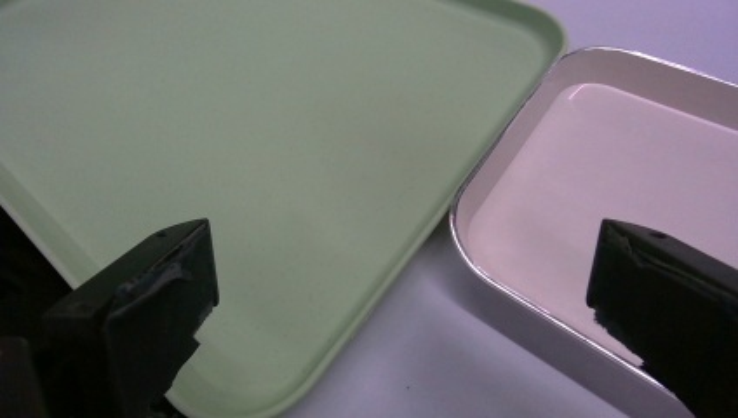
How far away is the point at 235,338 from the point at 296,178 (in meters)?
0.079

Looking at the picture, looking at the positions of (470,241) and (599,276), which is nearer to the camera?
(599,276)

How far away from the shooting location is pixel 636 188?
6.73 inches

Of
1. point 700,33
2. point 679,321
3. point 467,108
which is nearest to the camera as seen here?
point 679,321

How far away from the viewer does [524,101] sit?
178 mm

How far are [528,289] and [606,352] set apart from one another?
35mm

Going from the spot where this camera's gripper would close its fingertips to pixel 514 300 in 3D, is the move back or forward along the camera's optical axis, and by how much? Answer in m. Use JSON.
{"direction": "forward", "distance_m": 0.019}

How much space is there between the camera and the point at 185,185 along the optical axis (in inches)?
7.60

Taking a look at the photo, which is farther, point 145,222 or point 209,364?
point 145,222

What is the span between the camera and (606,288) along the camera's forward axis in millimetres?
82

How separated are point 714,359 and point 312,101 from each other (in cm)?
19.6

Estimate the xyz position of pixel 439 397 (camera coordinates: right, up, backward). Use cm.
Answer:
(2.6, -6.8, -13.5)

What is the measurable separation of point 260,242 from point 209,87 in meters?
0.116

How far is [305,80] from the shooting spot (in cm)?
22.4

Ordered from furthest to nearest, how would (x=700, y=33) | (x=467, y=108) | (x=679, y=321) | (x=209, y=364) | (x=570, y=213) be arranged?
(x=700, y=33) > (x=467, y=108) > (x=570, y=213) > (x=209, y=364) > (x=679, y=321)

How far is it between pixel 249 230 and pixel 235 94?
0.095 meters

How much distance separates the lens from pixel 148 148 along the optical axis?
0.209m

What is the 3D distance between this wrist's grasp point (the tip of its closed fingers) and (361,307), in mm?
53

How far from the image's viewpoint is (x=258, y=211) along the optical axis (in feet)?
0.593

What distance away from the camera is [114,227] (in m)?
0.184

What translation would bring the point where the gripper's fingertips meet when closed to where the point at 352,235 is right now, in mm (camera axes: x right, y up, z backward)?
(-16, -6, -57)

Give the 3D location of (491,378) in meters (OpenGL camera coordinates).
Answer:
(0.045, -0.062, -0.137)

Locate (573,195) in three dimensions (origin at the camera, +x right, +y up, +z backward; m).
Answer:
(0.093, 0.006, -0.171)

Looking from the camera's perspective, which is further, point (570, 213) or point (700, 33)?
point (700, 33)

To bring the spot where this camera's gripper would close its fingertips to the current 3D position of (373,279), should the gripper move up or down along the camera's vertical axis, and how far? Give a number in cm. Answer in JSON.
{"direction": "down", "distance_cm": 2.3}

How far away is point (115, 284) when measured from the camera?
2.44 inches

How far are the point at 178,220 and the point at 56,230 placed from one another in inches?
2.35
